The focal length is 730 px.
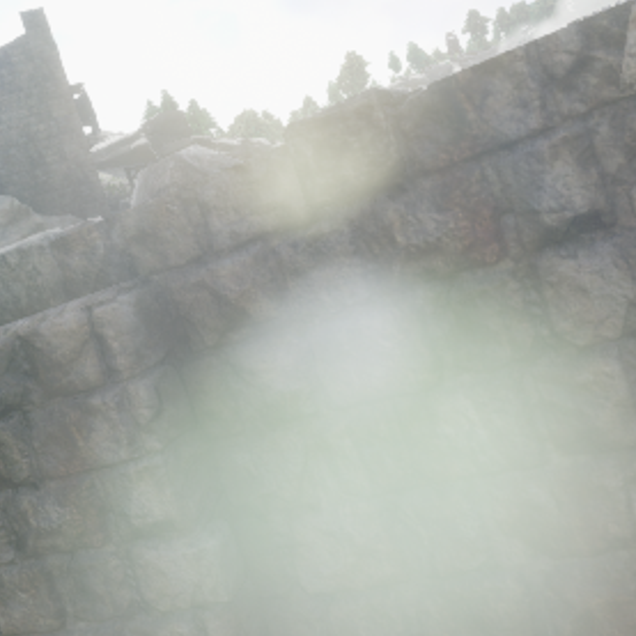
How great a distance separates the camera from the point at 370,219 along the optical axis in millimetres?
2983

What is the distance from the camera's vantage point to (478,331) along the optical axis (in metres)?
2.95

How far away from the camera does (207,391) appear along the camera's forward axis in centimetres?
349

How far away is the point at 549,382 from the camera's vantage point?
9.54 feet

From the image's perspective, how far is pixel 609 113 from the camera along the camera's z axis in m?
2.58

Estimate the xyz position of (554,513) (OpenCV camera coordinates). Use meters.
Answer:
(0.96, 0.77, 3.05)

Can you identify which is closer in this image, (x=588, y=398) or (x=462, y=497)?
(x=588, y=398)

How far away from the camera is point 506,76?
267 centimetres

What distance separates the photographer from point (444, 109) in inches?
109

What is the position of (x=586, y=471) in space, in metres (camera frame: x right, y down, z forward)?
(1.06, 0.59, 2.96)

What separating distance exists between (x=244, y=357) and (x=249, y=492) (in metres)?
0.67

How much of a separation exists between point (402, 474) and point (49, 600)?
6.08 ft

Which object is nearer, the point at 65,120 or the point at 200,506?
the point at 200,506

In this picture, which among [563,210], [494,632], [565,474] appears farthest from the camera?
[494,632]

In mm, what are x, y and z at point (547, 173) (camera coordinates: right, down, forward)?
(861, -549, 2703)

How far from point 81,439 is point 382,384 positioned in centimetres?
139

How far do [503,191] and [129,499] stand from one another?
211 centimetres

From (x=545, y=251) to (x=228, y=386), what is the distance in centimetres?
155

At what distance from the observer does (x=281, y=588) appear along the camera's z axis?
3646 millimetres

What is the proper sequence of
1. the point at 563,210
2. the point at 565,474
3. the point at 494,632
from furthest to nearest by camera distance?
the point at 494,632 > the point at 565,474 > the point at 563,210

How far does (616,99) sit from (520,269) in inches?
28.0

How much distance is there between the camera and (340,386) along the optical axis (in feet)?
10.6

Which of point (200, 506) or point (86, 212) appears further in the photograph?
point (86, 212)
